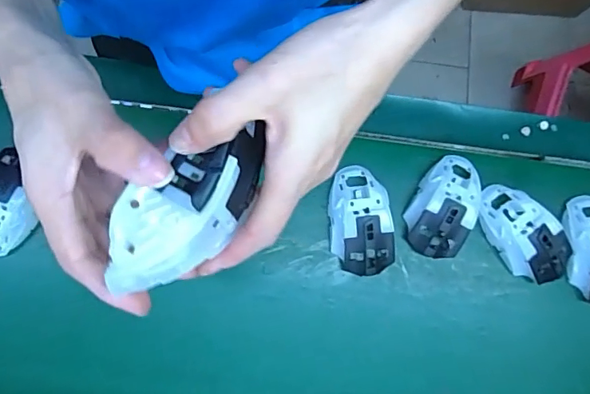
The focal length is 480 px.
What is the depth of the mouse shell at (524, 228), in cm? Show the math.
Opposite edges: (489, 185), (557, 279)
Actual size: about 12.8 cm
Apparent size = sqrt((557 - 489)^2 + (279 - 185)^2) = 116 px
Depth = focal length * actual size / apparent size = 480 * 12.8 / 116 = 53.0 cm
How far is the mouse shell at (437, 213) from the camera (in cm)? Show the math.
Opposite edges: (468, 159), (419, 254)
Actual size: about 11.8 cm
Apparent size = sqrt((468 - 419)^2 + (254 - 159)^2) = 107 px
Depth = focal length * actual size / apparent size = 480 * 11.8 / 107 = 52.9 cm
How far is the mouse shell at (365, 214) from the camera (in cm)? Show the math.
Opposite edges: (357, 165), (364, 276)
Actual size: about 12.2 cm
Apparent size = sqrt((364 - 357)^2 + (276 - 165)^2) = 111 px
Depth = focal length * actual size / apparent size = 480 * 12.2 / 111 = 52.8 cm
